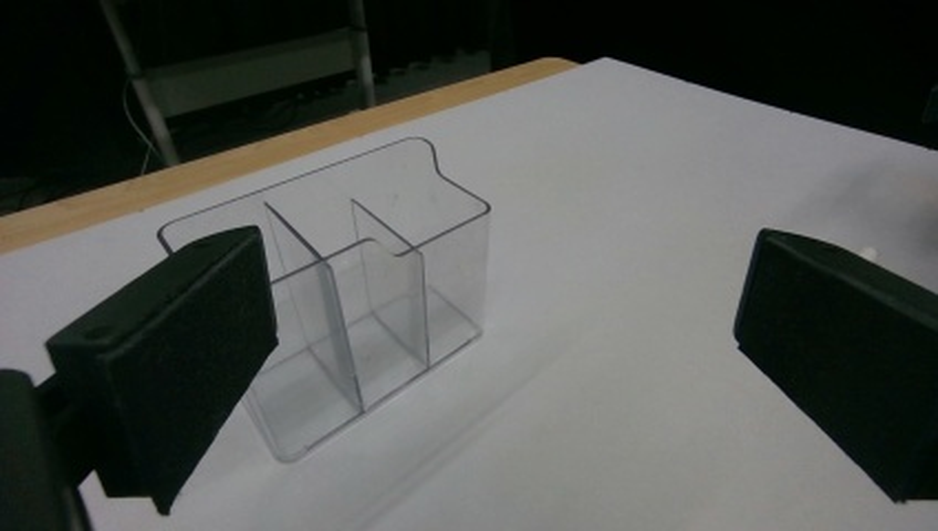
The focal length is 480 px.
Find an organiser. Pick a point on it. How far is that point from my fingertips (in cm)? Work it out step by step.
Where the fingertips would meet: pixel (511, 274), depth ≈ 11.2 cm
Organiser: pixel (372, 226), depth ≈ 23.4 cm
Forward = object depth − fingertip depth = 23.4 − 11.2 = 12.2 cm
Right of the fingertips ≈ -5.7 cm
Down from the fingertips ≈ -2.1 cm
Distance = √(forward² + right² + down²) = √(12.2² + (-5.7)² + (-2.1)²) = 13.6 cm
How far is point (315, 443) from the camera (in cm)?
23.0
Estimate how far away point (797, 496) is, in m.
0.211
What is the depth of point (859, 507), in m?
0.208
